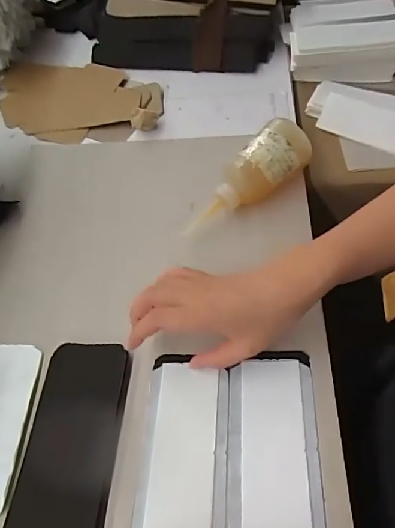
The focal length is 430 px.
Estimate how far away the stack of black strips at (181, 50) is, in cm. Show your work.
Edges: (99, 37), (274, 44)
True size ≈ 27.9 cm
Apparent size = √((274 - 99)² + (44 - 37)²) = 175 px
Distance from the camera = focal length · true size / apparent size = 430 · 27.9 / 175 = 68.6 cm
